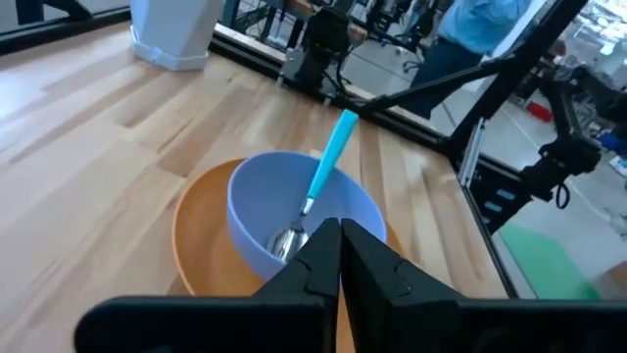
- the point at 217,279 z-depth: 11in
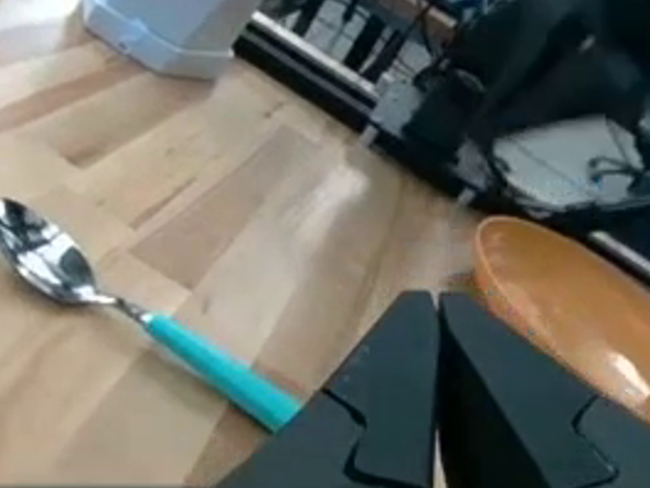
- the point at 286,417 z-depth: 14in
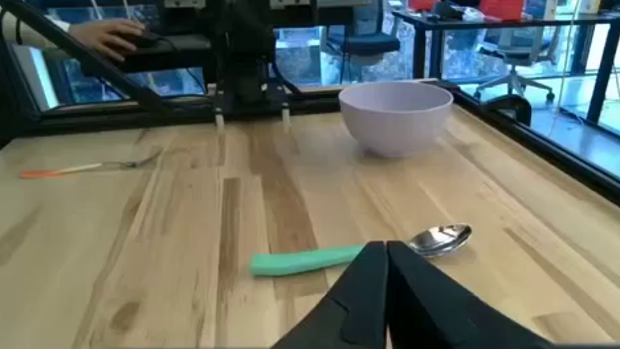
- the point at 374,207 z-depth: 18in
